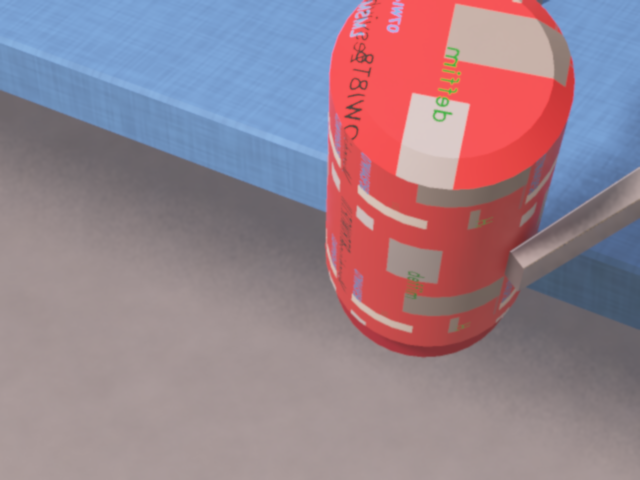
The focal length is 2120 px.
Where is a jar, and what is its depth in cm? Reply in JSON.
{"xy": [439, 162], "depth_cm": 53.4}
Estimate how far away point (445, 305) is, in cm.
61.8
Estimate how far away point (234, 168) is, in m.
0.854
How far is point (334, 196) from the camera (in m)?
0.595
